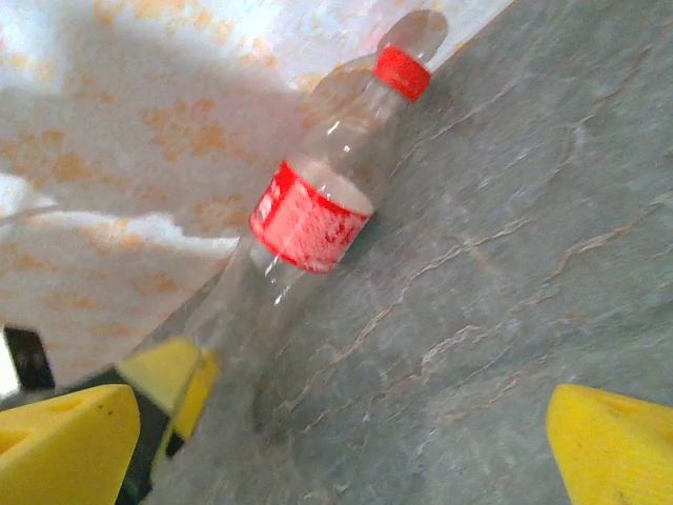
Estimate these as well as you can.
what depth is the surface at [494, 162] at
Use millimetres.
205 millimetres or so.
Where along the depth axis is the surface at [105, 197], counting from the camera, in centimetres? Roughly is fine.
Estimated at 30 centimetres.
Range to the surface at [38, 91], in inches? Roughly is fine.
I'd say 9 inches.
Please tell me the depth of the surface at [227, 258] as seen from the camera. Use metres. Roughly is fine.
The depth is 0.40 metres.
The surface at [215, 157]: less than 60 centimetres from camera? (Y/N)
Y
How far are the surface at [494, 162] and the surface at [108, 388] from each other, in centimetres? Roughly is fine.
Close to 19 centimetres.
